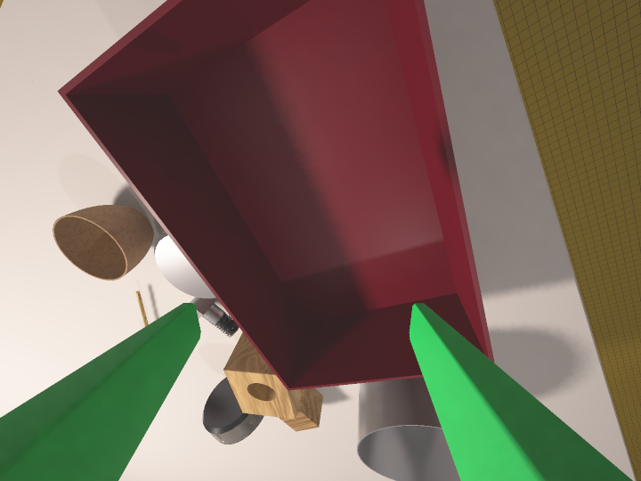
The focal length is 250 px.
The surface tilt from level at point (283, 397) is 0 deg.
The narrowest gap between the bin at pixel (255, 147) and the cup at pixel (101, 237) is 9.1 cm.
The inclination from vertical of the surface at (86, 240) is 9 deg.
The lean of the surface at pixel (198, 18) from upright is 0 deg.
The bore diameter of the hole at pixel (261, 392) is 3.4 cm.
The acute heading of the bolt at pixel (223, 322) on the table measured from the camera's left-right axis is 48 deg.
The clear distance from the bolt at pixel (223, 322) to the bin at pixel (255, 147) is 7.6 cm.
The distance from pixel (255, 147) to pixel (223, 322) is 20.9 cm.
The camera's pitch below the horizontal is 59 deg.
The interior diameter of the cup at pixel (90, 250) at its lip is 6.8 cm.
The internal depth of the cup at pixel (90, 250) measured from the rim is 4.8 cm.
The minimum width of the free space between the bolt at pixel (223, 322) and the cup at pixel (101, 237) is 6.8 cm.
